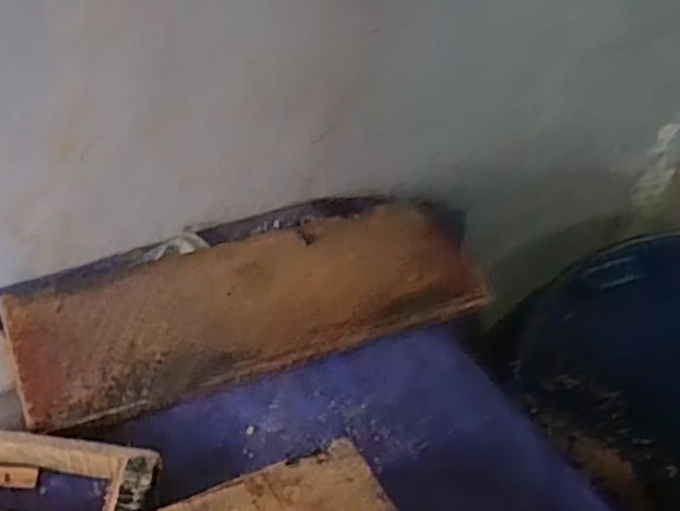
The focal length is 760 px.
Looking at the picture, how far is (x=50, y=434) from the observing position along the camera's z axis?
2.106 ft

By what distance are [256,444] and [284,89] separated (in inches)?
15.74

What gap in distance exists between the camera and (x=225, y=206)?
905 millimetres

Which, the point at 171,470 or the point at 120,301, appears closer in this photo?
the point at 171,470

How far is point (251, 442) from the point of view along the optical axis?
0.680 metres

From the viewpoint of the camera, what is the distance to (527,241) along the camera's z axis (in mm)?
1271

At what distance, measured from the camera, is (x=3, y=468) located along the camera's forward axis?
2.057 ft

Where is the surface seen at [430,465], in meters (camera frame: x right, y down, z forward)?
(0.078, 0.184, 0.672)

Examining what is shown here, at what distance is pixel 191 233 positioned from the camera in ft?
2.910

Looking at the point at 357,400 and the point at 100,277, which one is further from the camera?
the point at 100,277

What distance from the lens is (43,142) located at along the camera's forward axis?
30.00 inches

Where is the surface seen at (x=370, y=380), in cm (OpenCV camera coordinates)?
(2.8, 12.3, 74.8)

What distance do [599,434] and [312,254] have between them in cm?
95.9

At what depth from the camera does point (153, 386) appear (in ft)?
2.276

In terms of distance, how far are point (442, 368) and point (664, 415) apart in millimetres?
830

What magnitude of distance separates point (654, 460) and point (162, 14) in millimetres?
1203

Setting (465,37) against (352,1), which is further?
(465,37)

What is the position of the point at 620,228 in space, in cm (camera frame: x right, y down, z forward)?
(47.3, -4.3, 139.3)

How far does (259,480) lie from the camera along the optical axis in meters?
0.575

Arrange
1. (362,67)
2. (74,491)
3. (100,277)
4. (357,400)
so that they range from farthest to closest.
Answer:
(362,67), (100,277), (357,400), (74,491)

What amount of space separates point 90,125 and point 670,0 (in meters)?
0.809

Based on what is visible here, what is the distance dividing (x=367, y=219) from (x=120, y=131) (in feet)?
0.980

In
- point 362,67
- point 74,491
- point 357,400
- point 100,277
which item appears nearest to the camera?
point 74,491
